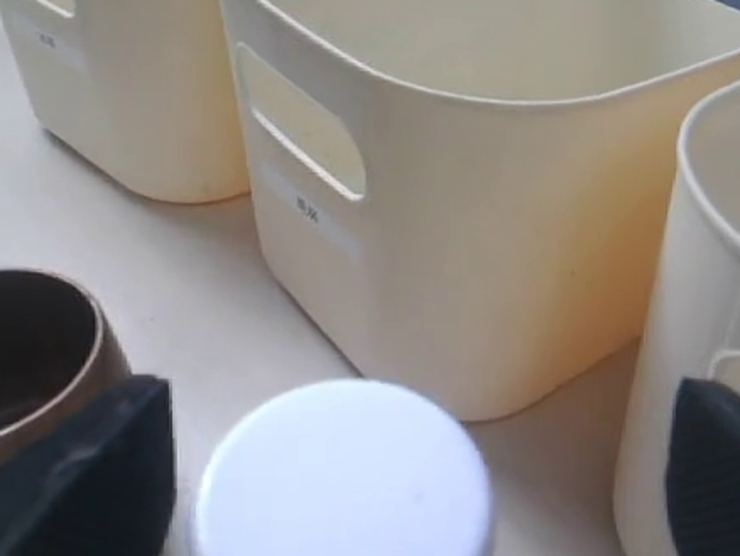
Q1. Roughly how far is the spot at [450, 112] from the spot at [110, 269] in the actual scene (millimetres)? Roughly is fine. Leave out the unit.
A1. 211

Q2. depth of the white cap near [342, 511]
Answer in millimetres. Roughly is fine. Leave out the unit.
A2. 105

Q3. Quick one: depth of the spot at [485, 501] (millimetres)? Roughly is fine. Leave out the unit.
A3. 105

